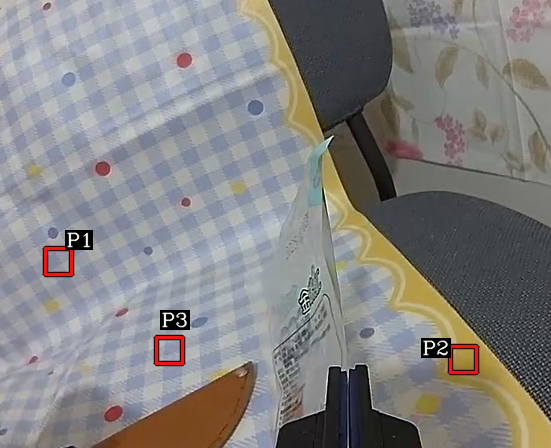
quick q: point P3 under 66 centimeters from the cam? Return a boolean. True
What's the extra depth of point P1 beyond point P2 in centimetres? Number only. 22.6
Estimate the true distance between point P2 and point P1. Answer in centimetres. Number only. 40.3
